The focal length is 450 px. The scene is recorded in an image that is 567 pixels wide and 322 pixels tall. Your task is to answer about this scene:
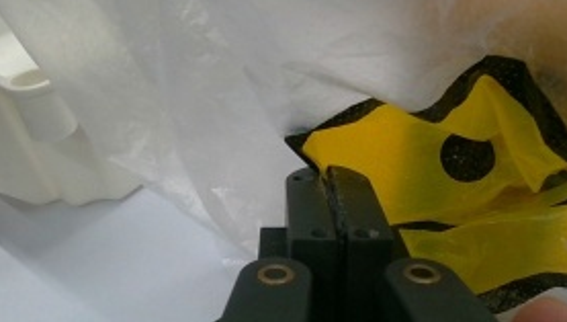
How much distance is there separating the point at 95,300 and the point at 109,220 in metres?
0.051

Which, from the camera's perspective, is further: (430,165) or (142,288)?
(142,288)

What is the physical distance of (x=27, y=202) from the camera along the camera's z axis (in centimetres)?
22.9

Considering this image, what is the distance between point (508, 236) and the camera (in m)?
0.094

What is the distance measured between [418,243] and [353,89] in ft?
0.131

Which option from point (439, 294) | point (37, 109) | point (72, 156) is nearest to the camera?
point (439, 294)

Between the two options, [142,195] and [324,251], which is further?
[142,195]

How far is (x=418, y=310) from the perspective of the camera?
0.205 ft

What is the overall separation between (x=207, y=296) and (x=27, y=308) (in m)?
0.076

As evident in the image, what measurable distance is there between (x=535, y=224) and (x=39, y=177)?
21.2cm

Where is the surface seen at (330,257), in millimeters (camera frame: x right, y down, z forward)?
(9, 18, 81)

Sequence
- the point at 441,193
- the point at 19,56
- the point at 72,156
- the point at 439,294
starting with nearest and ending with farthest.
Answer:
the point at 439,294 < the point at 441,193 < the point at 72,156 < the point at 19,56

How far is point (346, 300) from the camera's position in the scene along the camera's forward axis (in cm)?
8.1

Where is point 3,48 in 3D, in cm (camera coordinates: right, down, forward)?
(-24.7, -9.9, 40.6)

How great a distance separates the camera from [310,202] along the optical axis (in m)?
0.094

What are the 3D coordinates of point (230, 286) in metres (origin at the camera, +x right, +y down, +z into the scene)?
(-0.022, 0.053, 0.187)

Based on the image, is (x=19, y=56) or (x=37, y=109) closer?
(x=37, y=109)

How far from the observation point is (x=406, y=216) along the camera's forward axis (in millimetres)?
107

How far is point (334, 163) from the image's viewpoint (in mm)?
109

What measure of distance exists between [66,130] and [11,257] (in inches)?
2.78

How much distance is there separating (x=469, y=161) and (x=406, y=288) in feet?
0.196

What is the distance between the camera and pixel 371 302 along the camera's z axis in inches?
3.17

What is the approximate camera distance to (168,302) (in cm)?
18.2
